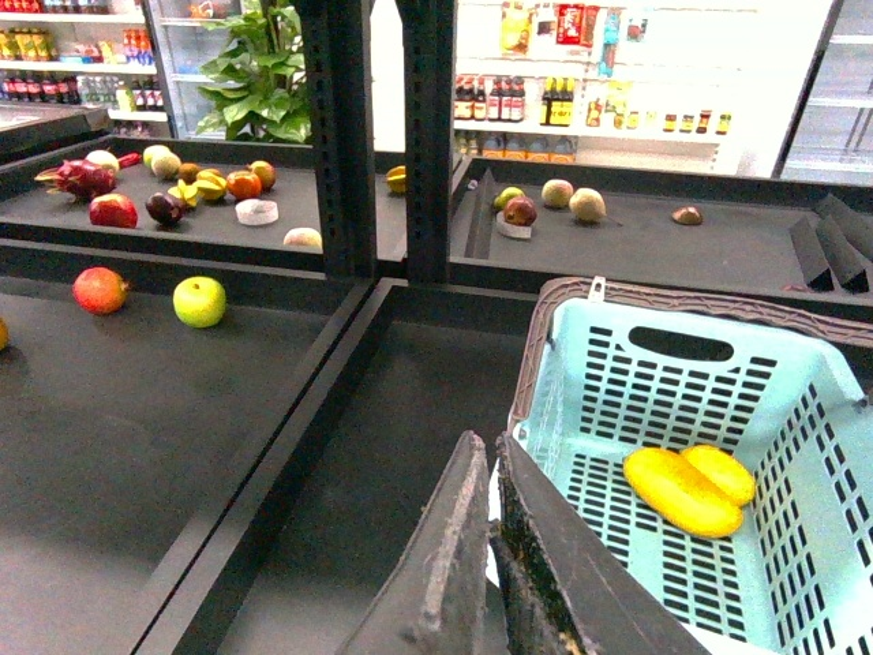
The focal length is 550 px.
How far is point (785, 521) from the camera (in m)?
0.52
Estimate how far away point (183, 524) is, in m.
0.58
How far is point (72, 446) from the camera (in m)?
0.68
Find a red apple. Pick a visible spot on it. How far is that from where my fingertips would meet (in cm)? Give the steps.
Where the fingertips would meet: pixel (483, 448), depth: about 10.2 cm
Red apple: pixel (100, 289), depth: about 92.9 cm
Forward = object depth - fingertip depth = 92.9 - 10.2 = 82.7 cm
Right of the fingertips: about -58.5 cm
Down from the fingertips: about -9.7 cm
Distance = sqrt(forward^2 + right^2 + down^2) = sqrt(82.7^2 + (-58.5)^2 + (-9.7)^2) = 101.8 cm
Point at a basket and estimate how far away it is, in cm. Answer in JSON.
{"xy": [819, 375], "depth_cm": 53.1}
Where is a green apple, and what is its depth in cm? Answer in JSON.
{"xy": [199, 302], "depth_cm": 88.7}
